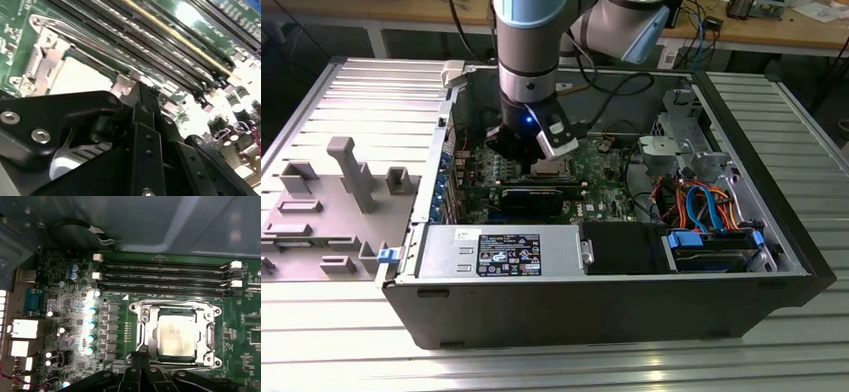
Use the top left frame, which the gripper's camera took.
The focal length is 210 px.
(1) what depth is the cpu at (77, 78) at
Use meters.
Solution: 0.161 meters
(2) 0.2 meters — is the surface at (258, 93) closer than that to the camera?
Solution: yes
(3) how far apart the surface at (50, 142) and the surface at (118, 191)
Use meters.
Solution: 0.028 meters
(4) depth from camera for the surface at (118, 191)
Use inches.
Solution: 2.7 inches
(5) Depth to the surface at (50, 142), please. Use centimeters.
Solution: 7.0 centimeters
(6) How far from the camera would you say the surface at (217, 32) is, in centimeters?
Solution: 14.5 centimeters
